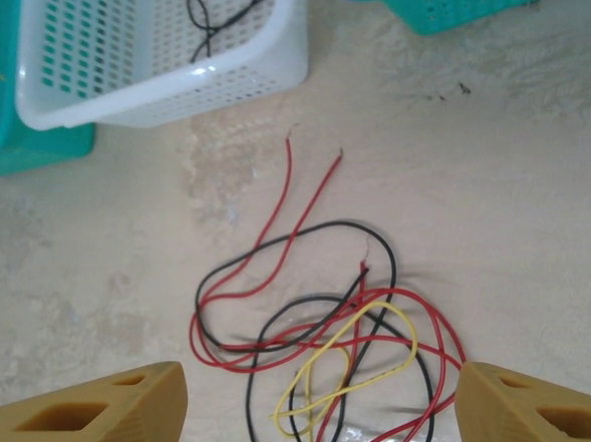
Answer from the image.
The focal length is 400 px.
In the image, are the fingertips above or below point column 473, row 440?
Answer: The fingertips appear above point column 473, row 440 in the image.
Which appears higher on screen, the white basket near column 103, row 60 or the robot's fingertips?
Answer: The white basket near column 103, row 60 is higher in the image.
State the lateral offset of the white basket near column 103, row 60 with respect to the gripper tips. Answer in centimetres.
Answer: It's 21.8 cm to the left.
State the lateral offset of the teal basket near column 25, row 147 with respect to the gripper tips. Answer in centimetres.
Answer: It's 27.8 cm to the left.
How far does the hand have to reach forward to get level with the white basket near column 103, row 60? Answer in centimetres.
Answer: Around 35.4 cm forward.
